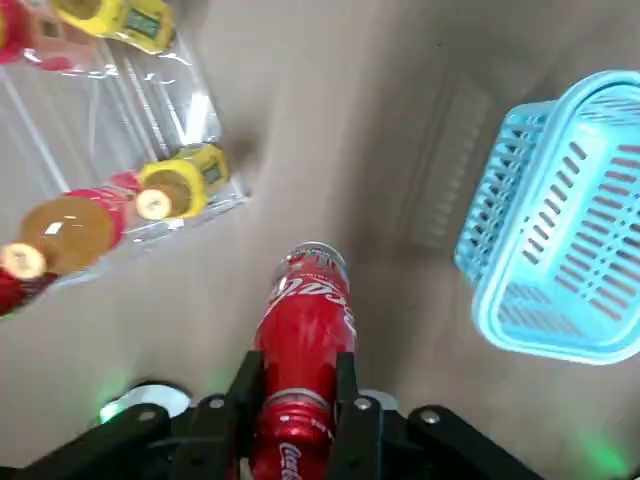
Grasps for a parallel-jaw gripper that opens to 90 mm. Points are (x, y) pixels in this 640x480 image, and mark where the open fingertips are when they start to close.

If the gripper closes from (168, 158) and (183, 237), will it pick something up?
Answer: Yes

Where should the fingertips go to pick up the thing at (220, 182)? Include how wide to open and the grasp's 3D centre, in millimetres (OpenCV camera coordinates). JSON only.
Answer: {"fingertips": [[124, 189], [209, 210]], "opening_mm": 82, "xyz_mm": [-150, -44, 376]}

